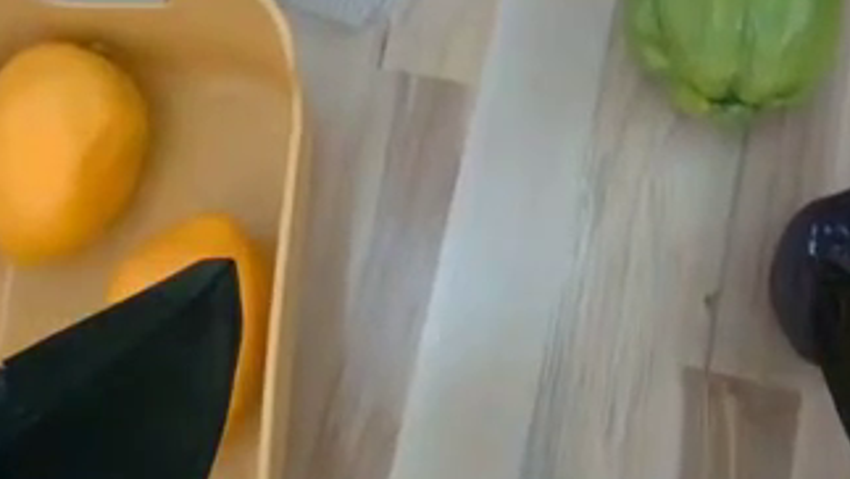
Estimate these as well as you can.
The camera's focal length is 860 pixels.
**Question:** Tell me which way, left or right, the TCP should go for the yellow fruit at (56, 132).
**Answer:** Left, no doubt.

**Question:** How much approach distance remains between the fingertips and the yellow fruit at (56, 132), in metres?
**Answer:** It's 0.16 m.

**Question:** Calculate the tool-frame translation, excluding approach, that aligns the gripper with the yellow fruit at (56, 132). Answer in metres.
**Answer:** The gripper should go 0.14 m left and 0.03 m down.

